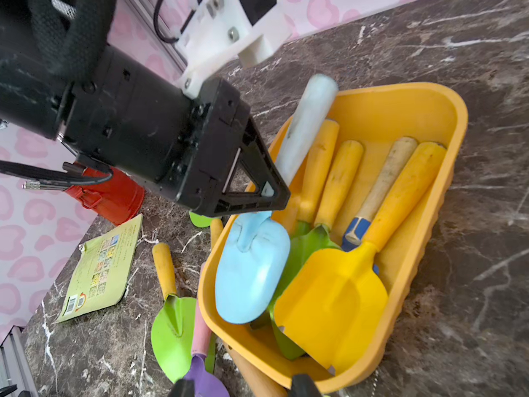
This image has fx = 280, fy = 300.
Q: Measure the sideways offset of the piled shovels at pixel (330,303) from the jaws. (Unit: cm)
A: 7.3 centimetres right
Q: Sideways, where's the light-blue shovel at pixel (250,271) compared to the fingertips? (Unit: cm)
A: 1.0 centimetres right
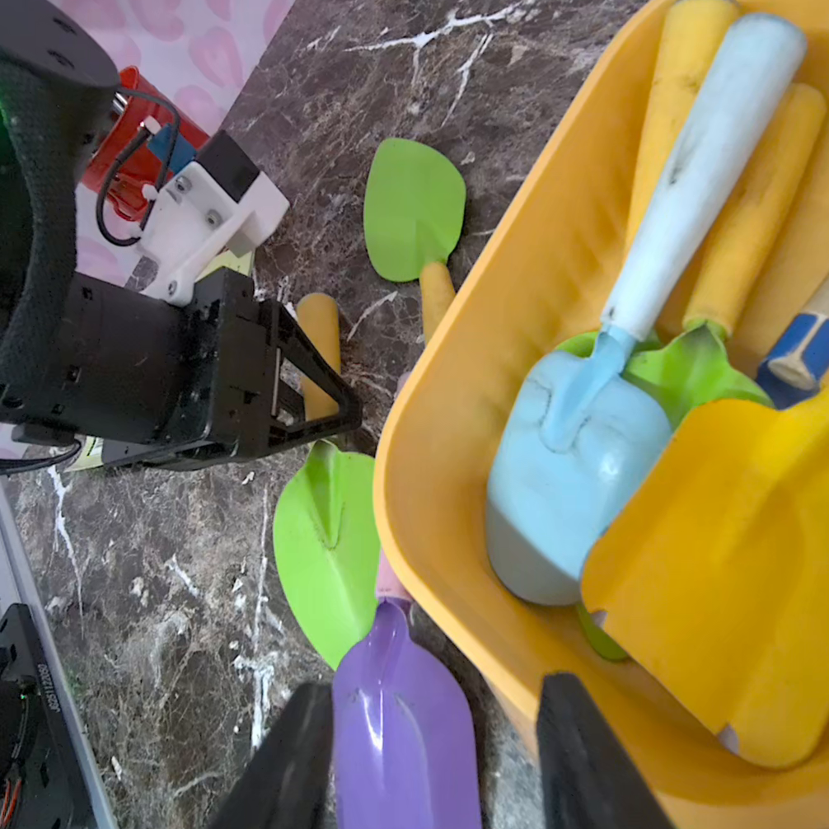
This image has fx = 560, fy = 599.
Q: Measure the sideways offset of the pale-blue plastic shovel at pixel (572,484) from the jaws. (Unit: cm)
A: 5.1 centimetres right
Q: Sideways, where's the yellow plastic shovel at pixel (745,579) compared to the fingertips? (Unit: cm)
A: 8.9 centimetres right
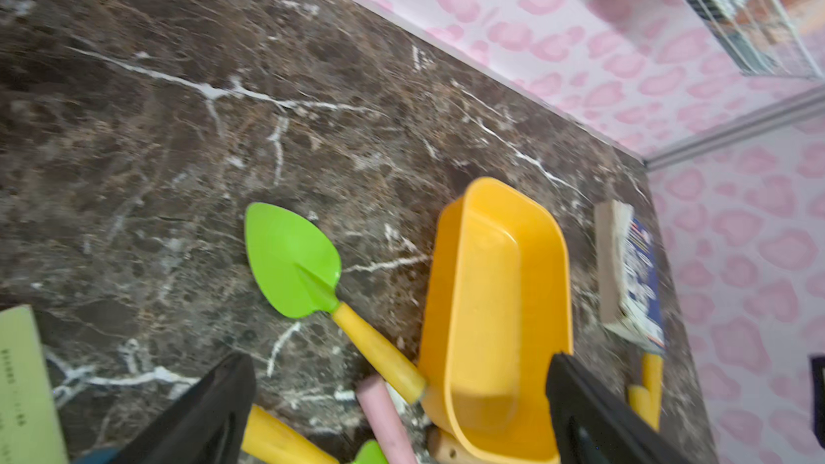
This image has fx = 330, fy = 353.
Q: Measure the sideways offset of the wall basket at pixel (738,15) from the jaws. (Unit: cm)
A: 30.3 centimetres right
